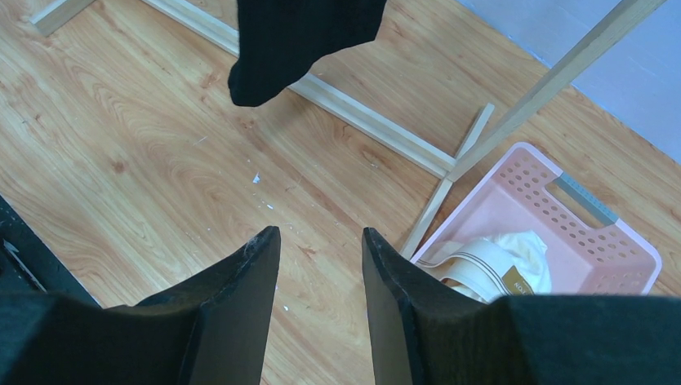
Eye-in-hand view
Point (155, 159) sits forty-five centimetres from the camera.
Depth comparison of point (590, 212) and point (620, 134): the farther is point (620, 134).
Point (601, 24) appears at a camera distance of twenty-four centimetres.
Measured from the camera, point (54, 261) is thirty-nine centimetres away.
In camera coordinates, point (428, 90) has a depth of fifty-four centimetres.
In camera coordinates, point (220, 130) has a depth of forty-seven centimetres.
